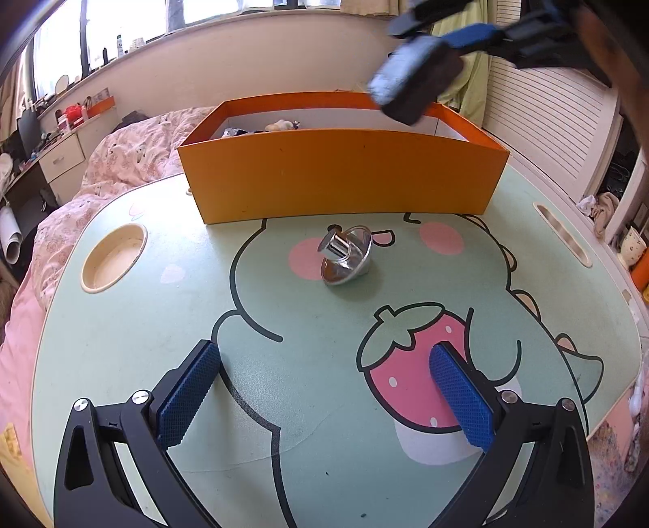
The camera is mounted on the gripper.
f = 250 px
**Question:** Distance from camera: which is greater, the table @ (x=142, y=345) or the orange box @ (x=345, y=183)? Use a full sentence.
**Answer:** Between the table @ (x=142, y=345) and the orange box @ (x=345, y=183), the more distant from the lens is the orange box.

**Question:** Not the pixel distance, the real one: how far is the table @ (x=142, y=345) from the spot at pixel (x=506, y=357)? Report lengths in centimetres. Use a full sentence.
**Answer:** A straight line from the table @ (x=142, y=345) to the spot at pixel (x=506, y=357) would be 21.4 cm long.

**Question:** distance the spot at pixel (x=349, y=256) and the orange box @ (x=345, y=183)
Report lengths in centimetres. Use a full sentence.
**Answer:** The spot at pixel (x=349, y=256) and the orange box @ (x=345, y=183) sit about 5.7 cm from each other.

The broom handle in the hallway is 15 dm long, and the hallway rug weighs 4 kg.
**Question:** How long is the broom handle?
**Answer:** The broom handle is 15 dm long.

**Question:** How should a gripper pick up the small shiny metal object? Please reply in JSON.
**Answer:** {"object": "small shiny metal object", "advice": "Close the padded jaws gently around its narrower part, since the polished surface may slip or roll."}

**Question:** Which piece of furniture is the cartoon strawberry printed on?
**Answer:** The pale green table

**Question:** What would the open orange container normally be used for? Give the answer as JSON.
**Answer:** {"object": "open orange container", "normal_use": "holding and storing small items"}

